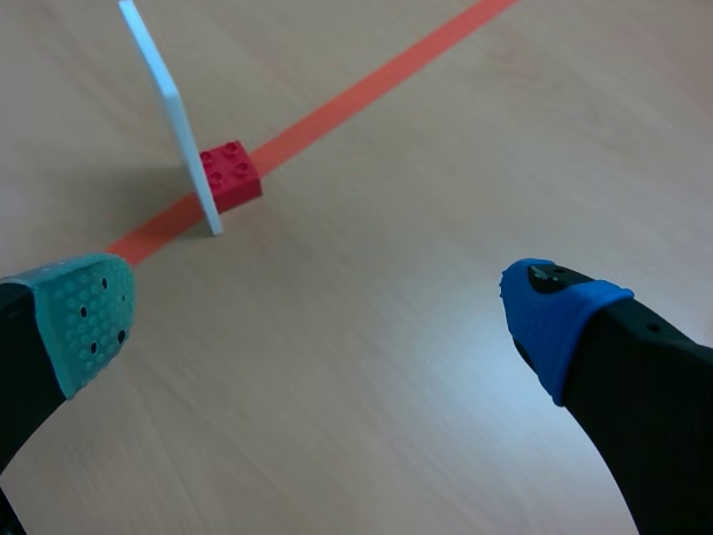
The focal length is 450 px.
I need to know: is the spot at column 422, row 402 over 560 mm from the camera?
Answer: no
Where along the depth axis is the spot at column 446, row 88, counting from the camera?
Answer: about 330 mm
Find the depth of the spot at column 395, row 477.
Answer: about 231 mm
Depth of the spot at column 501, row 347 from the viewer?
Answer: about 258 mm
